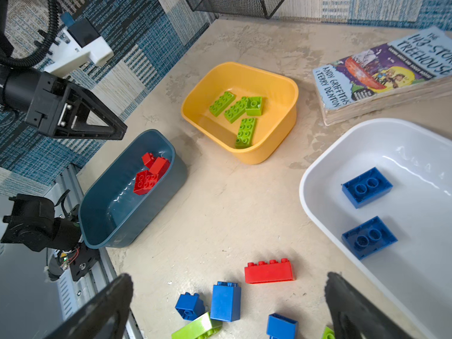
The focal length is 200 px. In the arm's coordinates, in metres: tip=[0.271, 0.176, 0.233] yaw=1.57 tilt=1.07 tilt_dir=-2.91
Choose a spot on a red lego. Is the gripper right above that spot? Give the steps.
Red lego: at (274, 271)
Going straight down, the gripper lands at: (293, 302)
Offset right in the picture ≈ -0.015 m
Offset up in the picture ≈ 0.032 m
Picture right, in the arm's axes = (cos(yaw), sin(yaw)) = (cos(1.57), sin(1.57)) = (0.001, 1.000)
Picture up, in the arm's axes = (-sin(yaw), cos(yaw)) = (-1.000, 0.001)
Move = offset right · picture right + offset up · picture up = -0.015 · (0.001, 1.000) + 0.032 · (-1.000, 0.001) = (-0.032, -0.015) m
Target = tip + move = (0.271, 0.176) + (-0.032, -0.015) = (0.239, 0.161) m
Length of the move = √((-0.032)² + (-0.015)²) = 0.035 m
Lined up (within 0.02 m)? 0.035 ≥ 0.02, so no
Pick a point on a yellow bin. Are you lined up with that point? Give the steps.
Yellow bin: at (245, 80)
Going straight down, the gripper lands at: (293, 302)
Offset right in the picture ≈ -0.037 m
Offset up in the picture ≈ 0.406 m
Picture right, in the arm's axes = (cos(yaw), sin(yaw)) = (cos(1.57), sin(1.57)) = (0.001, 1.000)
Picture up, in the arm's axes = (-sin(yaw), cos(yaw)) = (-1.000, 0.001)
Move = offset right · picture right + offset up · picture up = -0.037 · (0.001, 1.000) + 0.406 · (-1.000, 0.001) = (-0.406, -0.037) m
Target = tip + move = (0.271, 0.176) + (-0.406, -0.037) = (-0.135, 0.139) m
Length of the move = √((-0.406)² + (-0.037)²) = 0.408 m
Lined up (within 0.02 m)? 0.408 ≥ 0.02, so no
